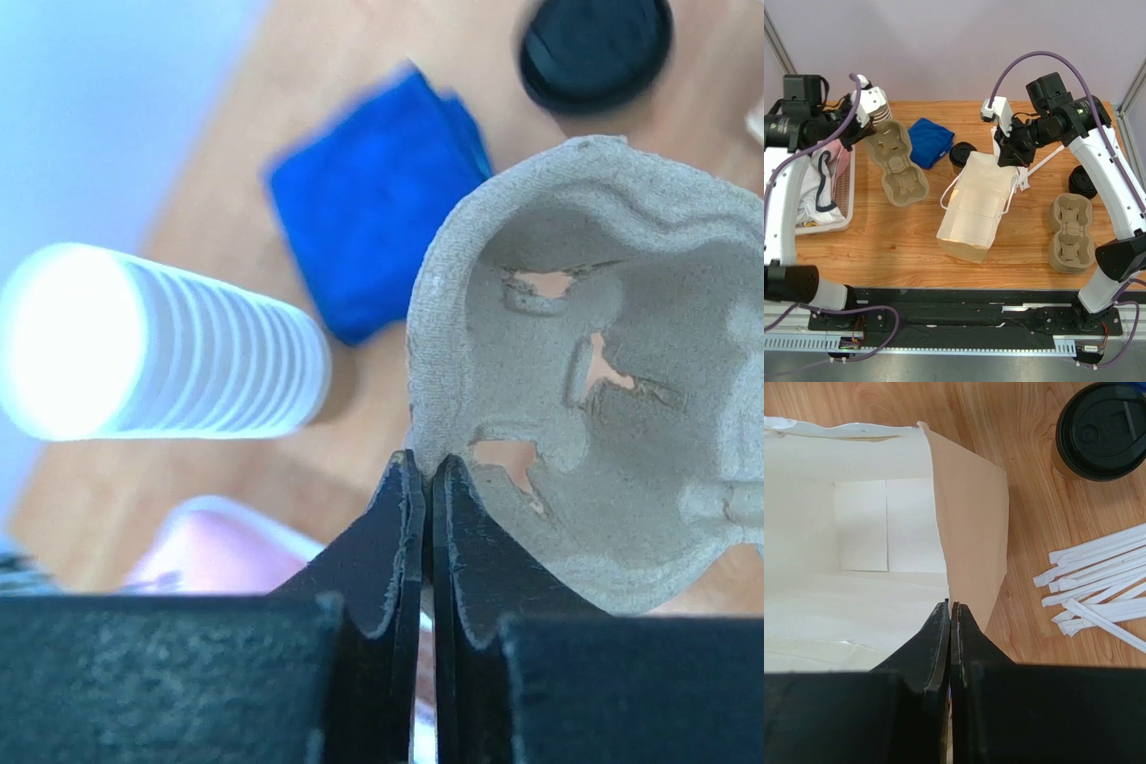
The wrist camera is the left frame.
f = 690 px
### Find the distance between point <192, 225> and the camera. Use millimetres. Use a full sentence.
Point <192, 225> appears at a camera distance of 600 millimetres.

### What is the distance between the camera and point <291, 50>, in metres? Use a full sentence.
The camera is separated from point <291, 50> by 0.575 metres.

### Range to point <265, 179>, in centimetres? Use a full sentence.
The camera sees point <265, 179> at a depth of 54.2 centimetres.

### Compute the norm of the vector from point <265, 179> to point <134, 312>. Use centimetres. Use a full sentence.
Taking depth into account, point <265, 179> and point <134, 312> are 27.0 centimetres apart.

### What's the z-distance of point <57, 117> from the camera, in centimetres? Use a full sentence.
From the lens, point <57, 117> is about 51.0 centimetres away.

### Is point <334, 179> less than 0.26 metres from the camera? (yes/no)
no

